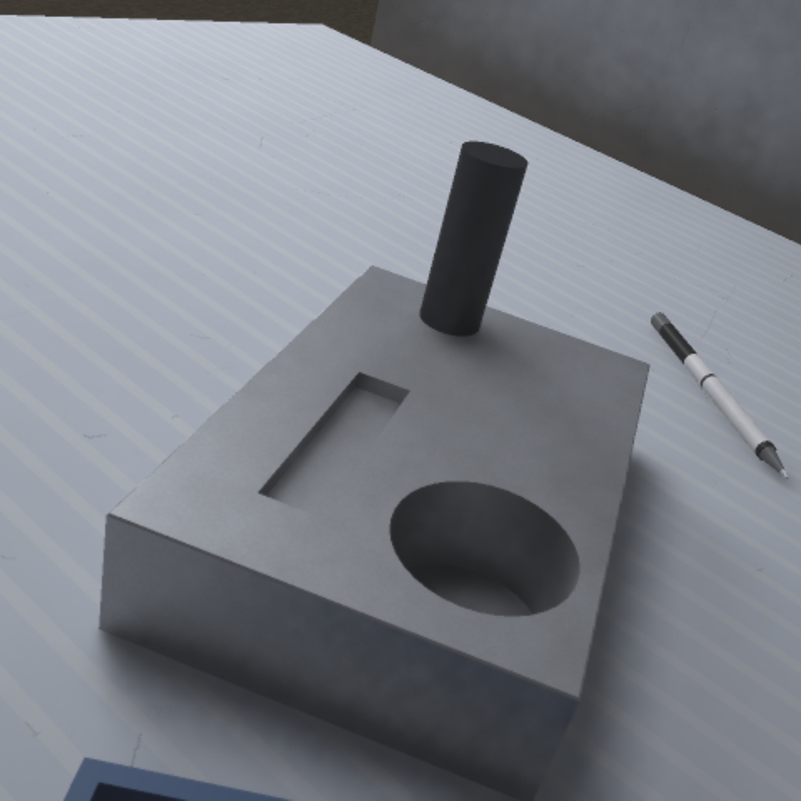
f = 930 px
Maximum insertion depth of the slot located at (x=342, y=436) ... 0.5cm
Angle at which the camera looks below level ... 32 deg
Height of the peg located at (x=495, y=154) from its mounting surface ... 5.8cm
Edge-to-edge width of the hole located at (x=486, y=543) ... 4.6cm
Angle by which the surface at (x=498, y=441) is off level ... 0 deg
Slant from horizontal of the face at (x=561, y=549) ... 90 deg
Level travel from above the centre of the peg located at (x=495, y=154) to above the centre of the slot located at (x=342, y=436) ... 8.4cm
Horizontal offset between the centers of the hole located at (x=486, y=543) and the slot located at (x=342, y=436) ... 4.9cm
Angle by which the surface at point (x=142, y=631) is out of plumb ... 0 deg
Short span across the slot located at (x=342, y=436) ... 1.6cm
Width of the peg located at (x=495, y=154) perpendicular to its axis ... 2.1cm
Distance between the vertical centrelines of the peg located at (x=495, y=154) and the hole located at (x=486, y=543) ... 11.1cm
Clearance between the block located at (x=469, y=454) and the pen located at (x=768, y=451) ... 5.7cm
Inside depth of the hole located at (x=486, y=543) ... 2.9cm
